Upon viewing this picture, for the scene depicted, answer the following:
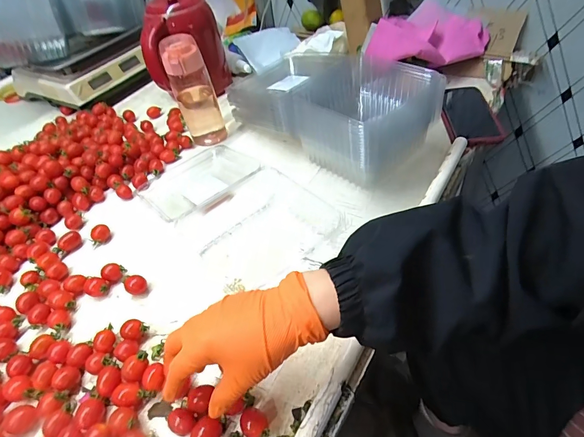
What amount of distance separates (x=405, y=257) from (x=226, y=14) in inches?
46.11

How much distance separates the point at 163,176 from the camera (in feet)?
2.05

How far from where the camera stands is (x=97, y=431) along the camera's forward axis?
334mm

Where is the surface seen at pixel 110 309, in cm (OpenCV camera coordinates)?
(-23.2, 11.6, 45.6)

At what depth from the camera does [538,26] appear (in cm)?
63.5

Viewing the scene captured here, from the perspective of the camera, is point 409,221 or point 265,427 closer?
point 409,221

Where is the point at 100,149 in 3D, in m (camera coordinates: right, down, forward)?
(-0.354, -0.127, 0.659)

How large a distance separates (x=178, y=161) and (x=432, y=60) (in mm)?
506

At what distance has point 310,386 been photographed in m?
0.36

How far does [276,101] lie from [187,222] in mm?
235

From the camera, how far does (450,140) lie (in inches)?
22.29

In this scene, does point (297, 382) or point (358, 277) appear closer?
point (358, 277)

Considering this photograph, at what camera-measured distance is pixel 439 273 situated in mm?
257

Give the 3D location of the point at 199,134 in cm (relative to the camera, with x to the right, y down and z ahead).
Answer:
(-18.0, -16.4, 69.2)

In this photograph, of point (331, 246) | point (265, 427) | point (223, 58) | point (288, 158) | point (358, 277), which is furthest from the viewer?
point (223, 58)

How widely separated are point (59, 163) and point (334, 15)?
653 millimetres

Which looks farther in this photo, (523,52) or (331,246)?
(523,52)

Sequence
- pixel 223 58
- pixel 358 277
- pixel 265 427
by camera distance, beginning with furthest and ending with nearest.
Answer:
1. pixel 223 58
2. pixel 265 427
3. pixel 358 277

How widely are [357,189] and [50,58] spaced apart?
0.77 metres

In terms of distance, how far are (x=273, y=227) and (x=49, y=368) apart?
0.30 metres

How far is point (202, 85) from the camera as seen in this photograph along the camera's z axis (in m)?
0.66

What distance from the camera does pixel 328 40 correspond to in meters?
0.75

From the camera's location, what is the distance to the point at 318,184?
55.7 cm
